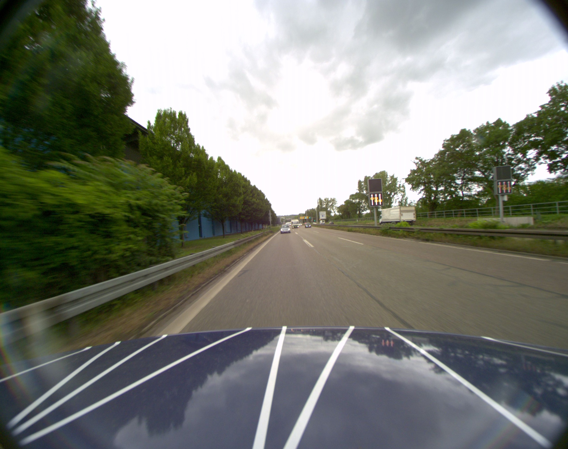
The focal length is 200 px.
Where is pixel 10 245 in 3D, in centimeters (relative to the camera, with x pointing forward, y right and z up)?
(248, -341, -23)

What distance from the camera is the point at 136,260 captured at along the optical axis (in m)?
4.41

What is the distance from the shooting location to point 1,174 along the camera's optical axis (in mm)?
2375

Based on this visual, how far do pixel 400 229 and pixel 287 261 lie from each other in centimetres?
1189

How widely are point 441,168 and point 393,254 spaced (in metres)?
29.8

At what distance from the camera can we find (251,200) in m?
40.8

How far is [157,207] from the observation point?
4.96 metres

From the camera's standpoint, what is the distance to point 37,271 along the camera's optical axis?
8.88 ft

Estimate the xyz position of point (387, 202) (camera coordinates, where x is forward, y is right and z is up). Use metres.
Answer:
(61.06, 31.34, 7.49)

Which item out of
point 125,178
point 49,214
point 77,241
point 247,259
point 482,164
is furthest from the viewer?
point 482,164

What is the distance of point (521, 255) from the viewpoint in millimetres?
7642

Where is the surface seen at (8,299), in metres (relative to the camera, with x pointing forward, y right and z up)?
(2.36, -3.27, -0.86)

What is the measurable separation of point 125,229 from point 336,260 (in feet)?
25.2

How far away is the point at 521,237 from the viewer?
7.84 m

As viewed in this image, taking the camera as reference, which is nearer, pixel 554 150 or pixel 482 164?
pixel 554 150

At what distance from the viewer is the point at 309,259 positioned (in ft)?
31.4

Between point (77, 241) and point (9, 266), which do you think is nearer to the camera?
point (9, 266)

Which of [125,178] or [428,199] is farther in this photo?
[428,199]

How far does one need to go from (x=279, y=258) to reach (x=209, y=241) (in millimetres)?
17987

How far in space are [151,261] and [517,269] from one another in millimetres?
10816

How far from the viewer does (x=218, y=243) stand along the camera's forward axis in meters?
22.3

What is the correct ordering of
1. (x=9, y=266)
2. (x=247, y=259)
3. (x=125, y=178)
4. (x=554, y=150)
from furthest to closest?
(x=554, y=150) → (x=247, y=259) → (x=125, y=178) → (x=9, y=266)

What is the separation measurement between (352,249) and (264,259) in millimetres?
5669
